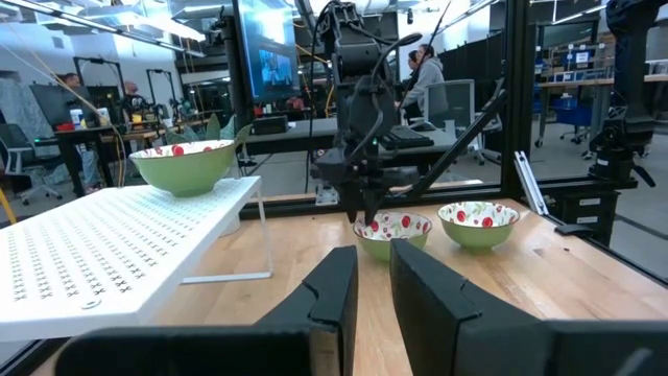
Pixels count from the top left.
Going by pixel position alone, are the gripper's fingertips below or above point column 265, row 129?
below
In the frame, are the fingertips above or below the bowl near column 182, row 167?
below
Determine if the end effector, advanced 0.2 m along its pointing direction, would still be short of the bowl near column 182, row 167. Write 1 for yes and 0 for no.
1
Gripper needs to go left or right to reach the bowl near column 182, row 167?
left
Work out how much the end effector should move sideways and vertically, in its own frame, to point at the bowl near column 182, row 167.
left 0.176 m, down 0.043 m
